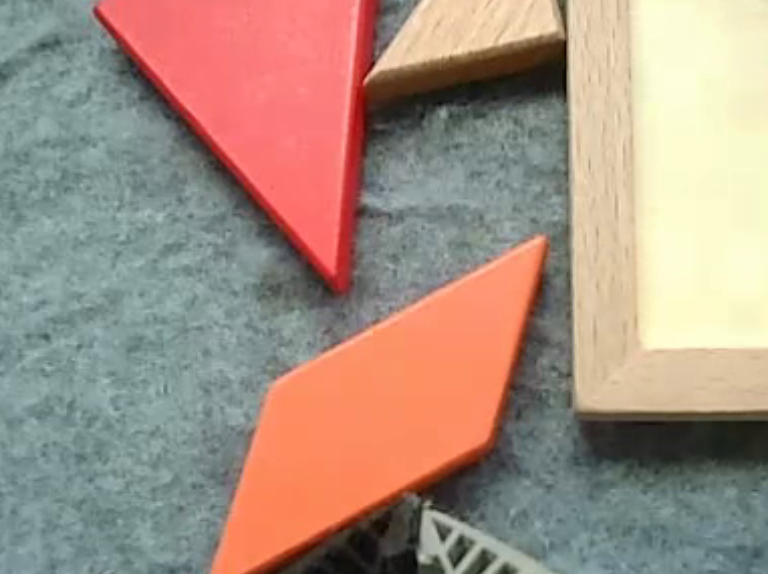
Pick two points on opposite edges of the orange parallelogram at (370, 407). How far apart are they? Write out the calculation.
Physical size ≈ 2.6 cm
Endpoints: (337, 346), (417, 491)
Apparent size = √((417 − 337)² + (491 − 346)²) = 166 px
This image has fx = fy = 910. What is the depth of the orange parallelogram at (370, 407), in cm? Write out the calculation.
Depth = focal length × physical size / apparent size = 910 × 2.6 / 166 = 14.3 cm
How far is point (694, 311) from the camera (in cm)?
14.3
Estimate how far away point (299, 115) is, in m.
0.150
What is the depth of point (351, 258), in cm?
15.3
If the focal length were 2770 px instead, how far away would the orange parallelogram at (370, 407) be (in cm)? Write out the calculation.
Depth = focal length × physical size / apparent size = 2770 × 2.6 / 166 = 43.4 cm
